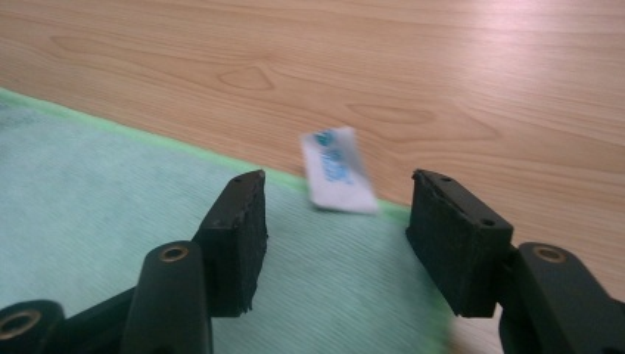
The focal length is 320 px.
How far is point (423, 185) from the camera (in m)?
0.09
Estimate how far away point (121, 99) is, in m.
0.16
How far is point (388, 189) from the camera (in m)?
0.12
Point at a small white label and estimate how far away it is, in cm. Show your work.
Location: (341, 192)
Edge pixels: (308, 178), (363, 169)
Apparent span = √((363 − 308)² + (178 − 169)²) = 56 px
Real span ≈ 2.1 cm
Depth = focal length × real span / apparent span = 320 × 2.1 / 56 = 12.0 cm
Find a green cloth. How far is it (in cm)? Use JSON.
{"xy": [111, 188], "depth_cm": 13.2}
